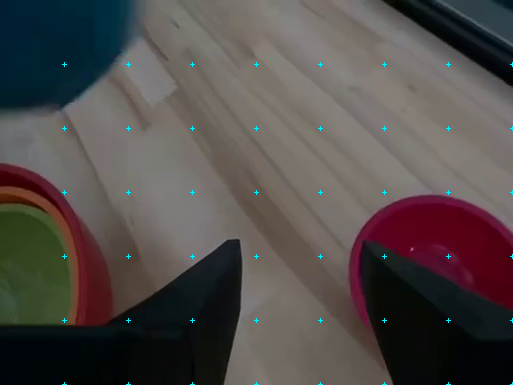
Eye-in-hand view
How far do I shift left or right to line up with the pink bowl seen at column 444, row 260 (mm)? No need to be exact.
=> 122 mm to the right
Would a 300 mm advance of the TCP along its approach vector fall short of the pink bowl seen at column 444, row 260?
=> no
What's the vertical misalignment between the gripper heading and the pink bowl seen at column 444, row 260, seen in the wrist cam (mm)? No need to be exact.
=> 81 mm down
